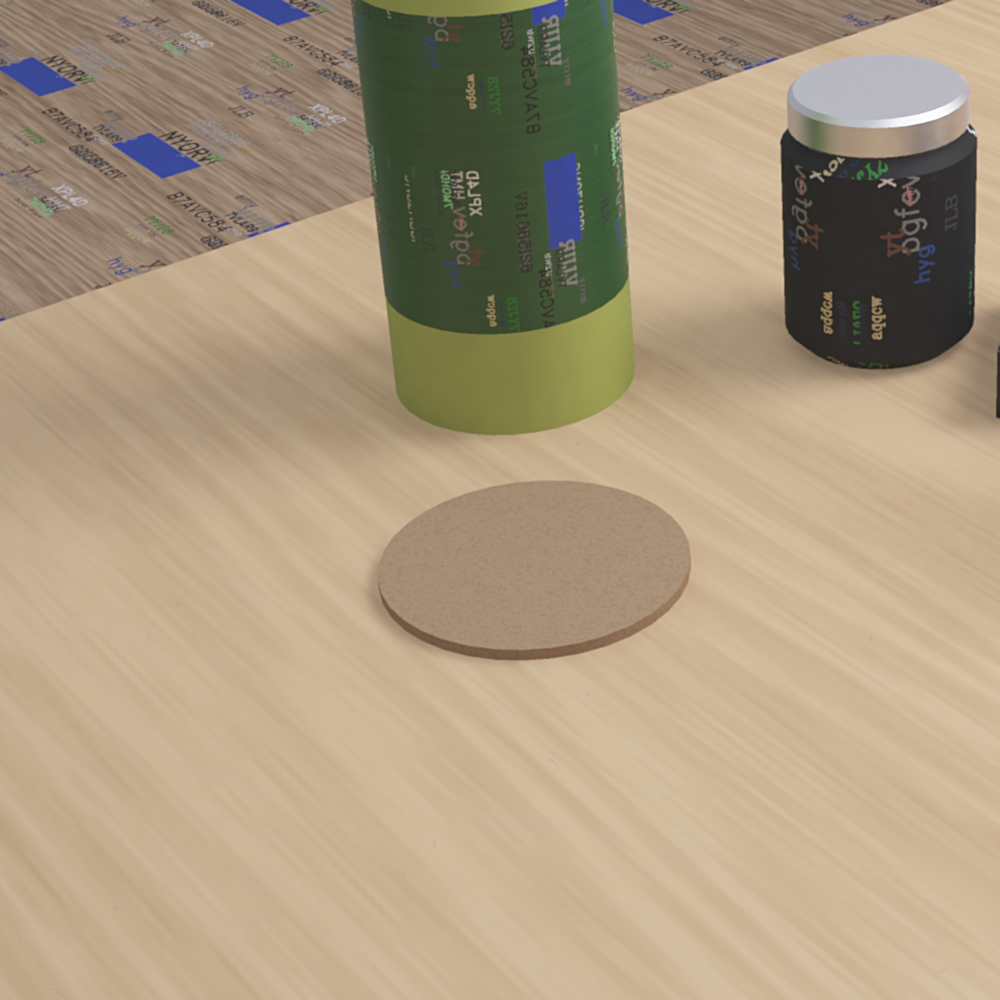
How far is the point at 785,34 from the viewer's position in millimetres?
3128

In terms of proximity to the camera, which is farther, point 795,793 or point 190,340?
point 190,340

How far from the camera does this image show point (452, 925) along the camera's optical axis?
0.68 metres

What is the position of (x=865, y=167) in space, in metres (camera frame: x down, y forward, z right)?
(-0.114, 0.882, 0.125)

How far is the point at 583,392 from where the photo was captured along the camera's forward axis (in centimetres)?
90.5

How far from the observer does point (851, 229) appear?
35.13 inches

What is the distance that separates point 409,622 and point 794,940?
0.19 meters

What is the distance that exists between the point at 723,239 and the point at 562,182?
0.584ft

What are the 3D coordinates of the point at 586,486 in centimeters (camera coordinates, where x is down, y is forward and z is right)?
(-0.5, 86.3, 2.9)

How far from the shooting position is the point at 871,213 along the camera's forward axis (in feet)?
2.91

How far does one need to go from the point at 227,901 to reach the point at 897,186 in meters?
0.35

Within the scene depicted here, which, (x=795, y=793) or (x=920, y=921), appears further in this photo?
(x=795, y=793)

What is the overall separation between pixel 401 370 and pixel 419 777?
0.22 metres

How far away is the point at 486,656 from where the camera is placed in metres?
0.79

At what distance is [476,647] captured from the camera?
0.79m

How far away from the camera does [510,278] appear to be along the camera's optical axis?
2.867 feet

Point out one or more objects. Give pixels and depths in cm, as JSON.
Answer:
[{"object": "jar", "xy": [879, 211], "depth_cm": 88.6}]

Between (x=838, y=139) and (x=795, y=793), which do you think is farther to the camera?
(x=838, y=139)
